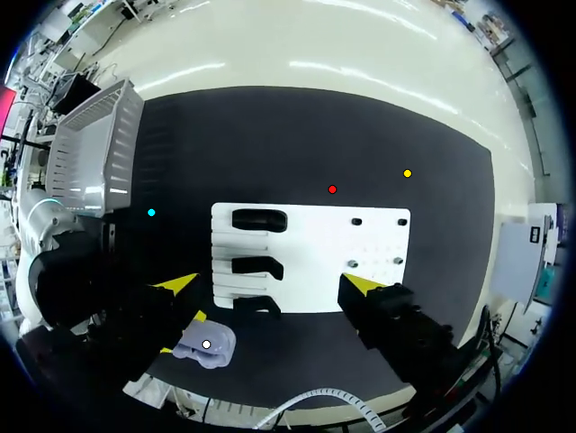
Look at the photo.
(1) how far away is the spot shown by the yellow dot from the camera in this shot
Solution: about 25.2 cm
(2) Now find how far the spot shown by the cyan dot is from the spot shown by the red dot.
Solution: about 28.2 cm
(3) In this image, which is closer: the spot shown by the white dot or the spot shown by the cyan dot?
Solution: the spot shown by the white dot
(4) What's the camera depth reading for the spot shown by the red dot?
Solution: about 25.5 cm
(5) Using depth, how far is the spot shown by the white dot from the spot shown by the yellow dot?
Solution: about 33.2 cm
